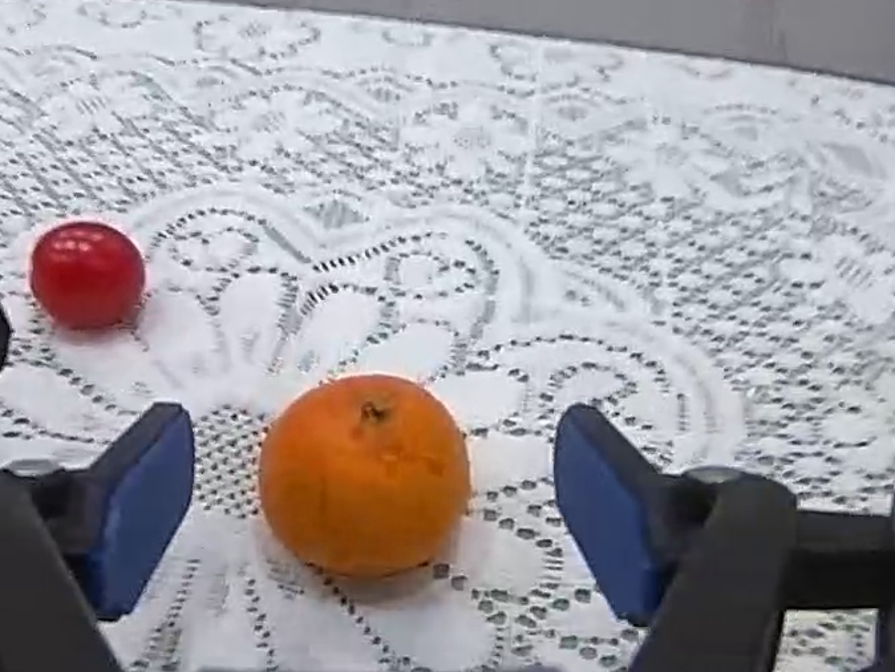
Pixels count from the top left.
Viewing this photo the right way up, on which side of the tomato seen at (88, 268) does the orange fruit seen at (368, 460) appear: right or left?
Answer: right
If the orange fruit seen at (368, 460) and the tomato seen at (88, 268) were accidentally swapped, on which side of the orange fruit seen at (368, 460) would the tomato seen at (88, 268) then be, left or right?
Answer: right
